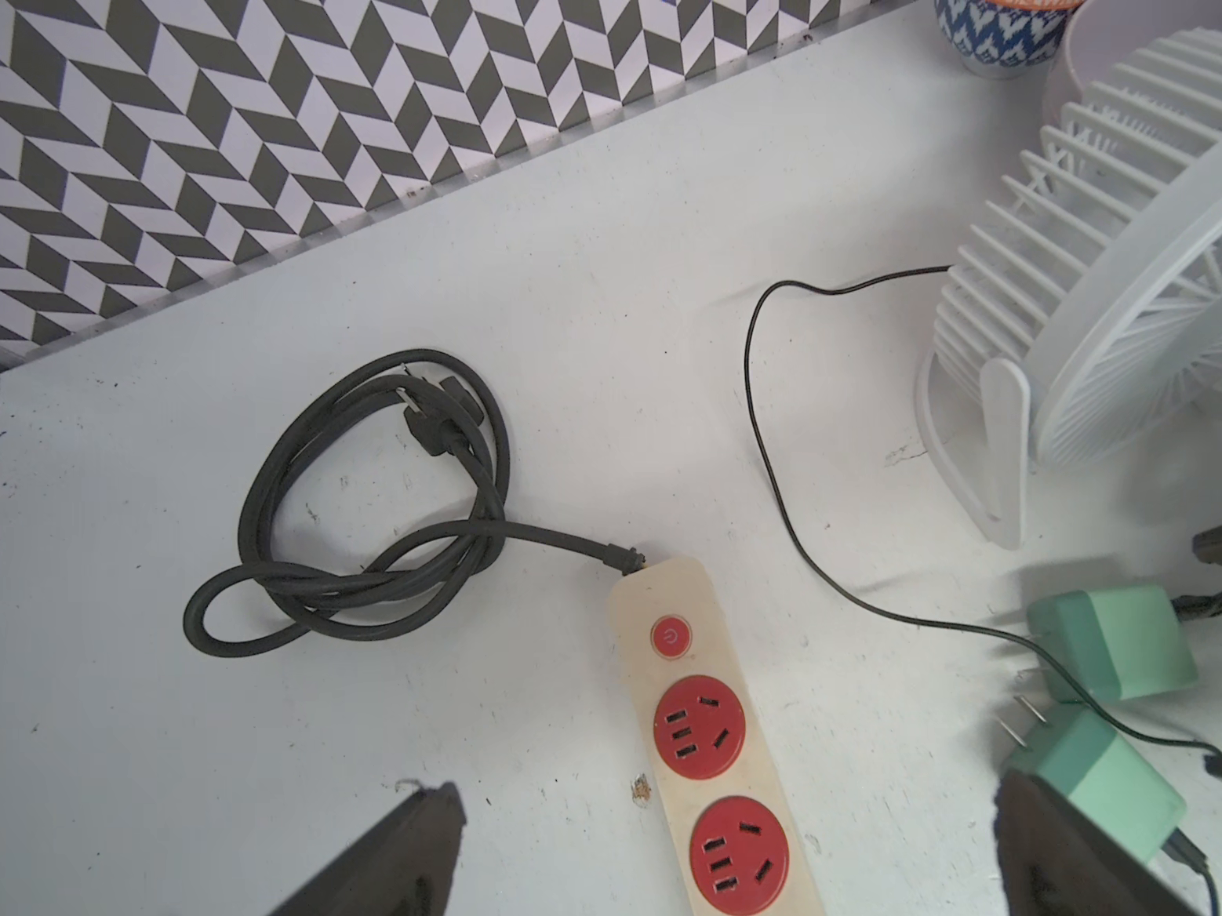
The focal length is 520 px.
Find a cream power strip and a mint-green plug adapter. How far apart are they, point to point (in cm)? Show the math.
Cream power strip: at (751, 890), depth ≈ 19.1 cm
Mint-green plug adapter: at (1112, 635), depth ≈ 21.7 cm
Difference across the image ≈ 17.2 cm
Depth difference = 21.7 - 19.1 = 2.6 cm
Straight-line distance = √(difference across the image² + depth difference²) = √(17.2² + 2.6²) = 17.4 cm
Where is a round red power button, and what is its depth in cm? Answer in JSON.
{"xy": [672, 632], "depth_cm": 22.4}
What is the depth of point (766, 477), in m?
0.271
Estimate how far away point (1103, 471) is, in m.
0.254
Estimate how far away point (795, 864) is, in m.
0.194
